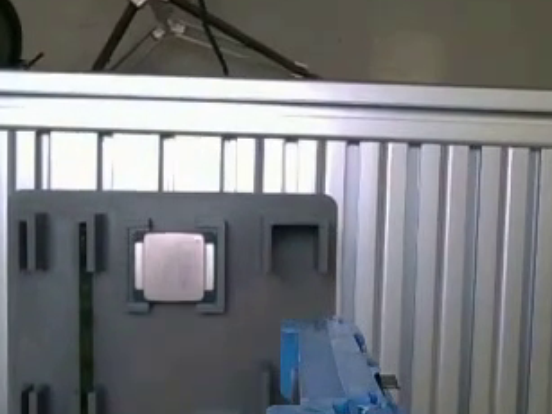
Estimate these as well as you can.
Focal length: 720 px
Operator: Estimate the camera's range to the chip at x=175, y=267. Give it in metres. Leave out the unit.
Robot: 0.442
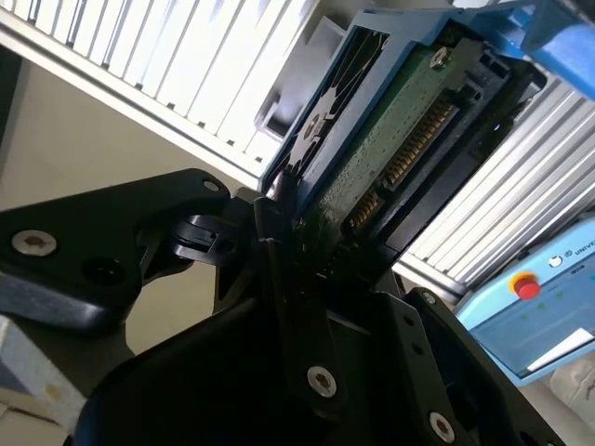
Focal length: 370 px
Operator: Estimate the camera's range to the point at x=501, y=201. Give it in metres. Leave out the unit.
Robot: 0.479
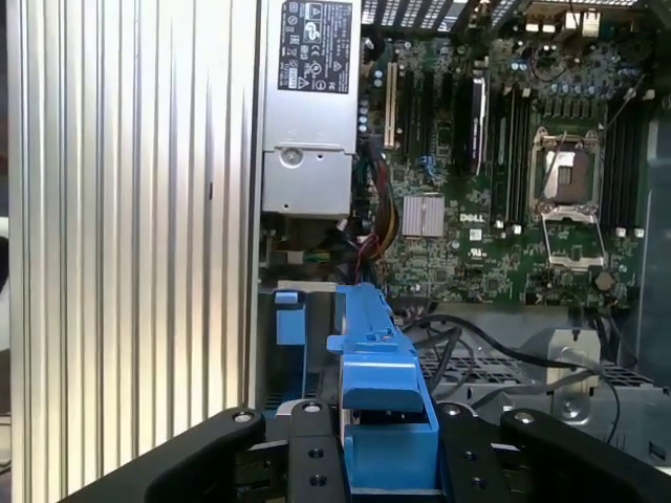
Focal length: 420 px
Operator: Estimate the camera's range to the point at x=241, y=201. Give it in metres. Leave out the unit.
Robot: 0.474
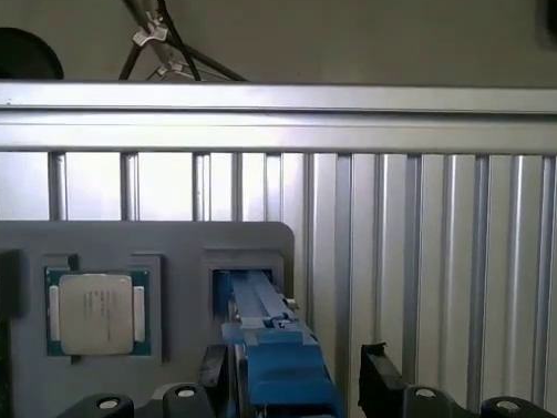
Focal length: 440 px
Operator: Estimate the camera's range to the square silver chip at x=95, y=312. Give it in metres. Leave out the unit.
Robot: 0.222
